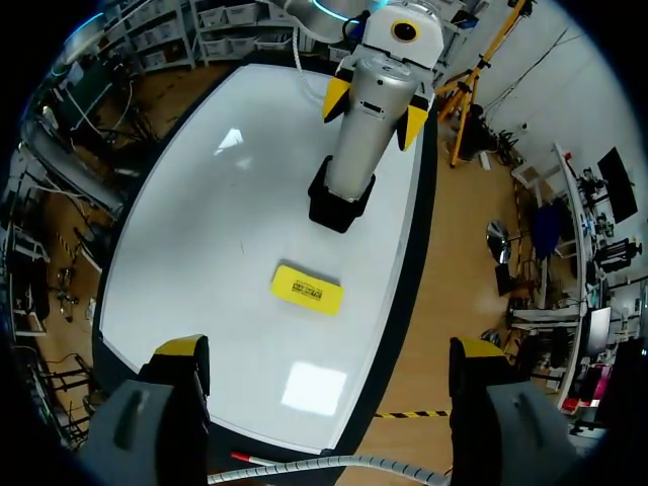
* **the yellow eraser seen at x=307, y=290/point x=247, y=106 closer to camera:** yellow eraser seen at x=307, y=290
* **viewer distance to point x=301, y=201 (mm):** 377
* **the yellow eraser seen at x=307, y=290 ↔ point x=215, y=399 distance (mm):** 280
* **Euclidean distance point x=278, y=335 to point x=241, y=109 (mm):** 508
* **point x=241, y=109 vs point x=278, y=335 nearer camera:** point x=278, y=335
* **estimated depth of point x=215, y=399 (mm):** 276
